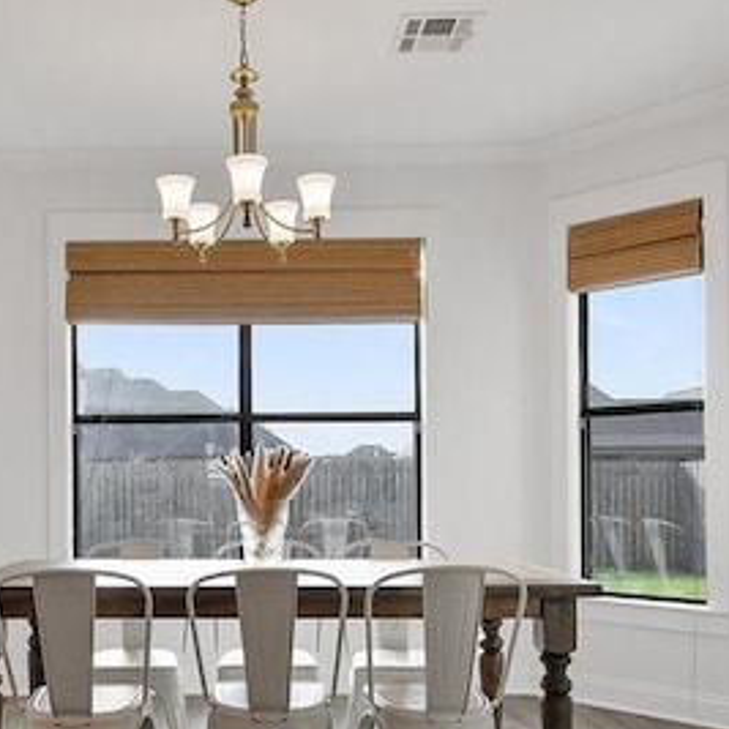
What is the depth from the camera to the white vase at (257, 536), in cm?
360.9
